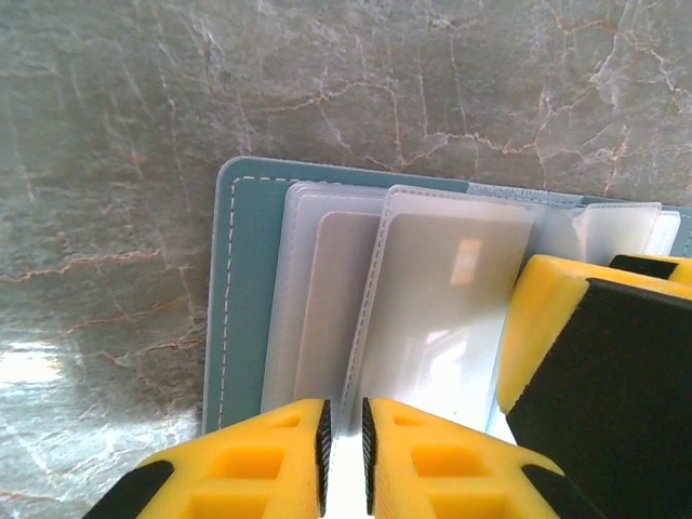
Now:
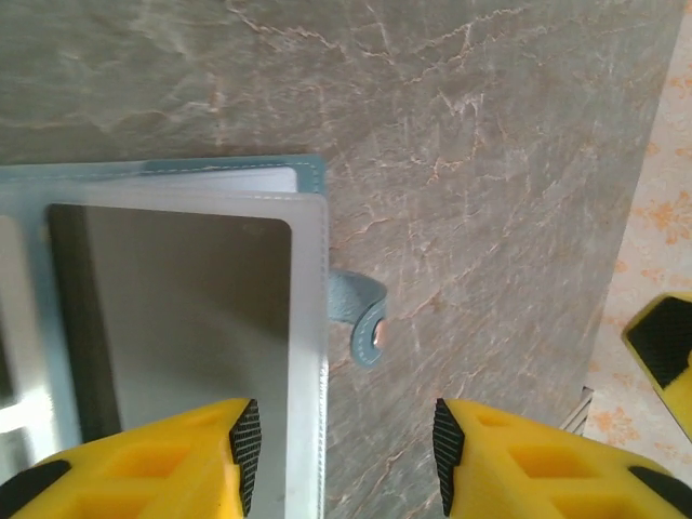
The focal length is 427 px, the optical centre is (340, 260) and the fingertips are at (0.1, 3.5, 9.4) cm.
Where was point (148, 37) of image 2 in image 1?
[597, 88]
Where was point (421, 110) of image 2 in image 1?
out of view
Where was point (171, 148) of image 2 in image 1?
[574, 186]
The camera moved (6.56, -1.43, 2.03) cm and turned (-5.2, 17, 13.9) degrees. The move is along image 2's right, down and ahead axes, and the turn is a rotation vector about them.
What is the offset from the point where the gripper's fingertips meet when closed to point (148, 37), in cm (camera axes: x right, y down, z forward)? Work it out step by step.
Same point in image 1: (597, 88)
Lens distortion: small
Corrected for the turn = (597, 88) rotated by (5.2, -17, -13.9) degrees = (407, 23)
Parallax in x = 407 - 148 = 259 px
Pixels from centre = 407 - 340 = 67 px
Depth = (focal length * move right - pixels from centre * move ahead) / parallax = (427 * 6.56 - 67 * 2.03) / 259 = (2801.12 - 136.01) / 259 = 2665.11 / 259 = 10.3 cm
Right of the camera = (x - centre x) * depth / focal length = (148 - 340) * 10.3 / 427 = -4.6 cm
Down from the camera = (y - centre y) * depth / focal length = (37 - 260) * 10.3 / 427 = -5.4 cm
From the fingertips = (right, down, depth) - fingertips = (-4.6, -5.4, 10.3) - (0.1, 3.5, 9.4) = (-4.7, -8.9, 0.9) cm
Would the fingertips close on that exact spot? no
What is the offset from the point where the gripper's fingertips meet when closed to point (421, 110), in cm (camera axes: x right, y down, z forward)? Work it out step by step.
Same point in image 1: out of view, so can't triangulate
Depth by eye ~ 17.5 cm
Right of the camera = (x - centre x) * depth / focal length = (421 - 340) * 17.5 / 427 = 3.3 cm
Down from the camera = (y - centre y) * depth / focal length = (110 - 260) * 17.5 / 427 = -6.1 cm
From the fingertips = (right, down, depth) - fingertips = (3.3, -6.1, 17.5) - (0.1, 3.5, 9.4) = (3.2, -9.6, 8.1) cm
Would the fingertips close on that exact spot? no
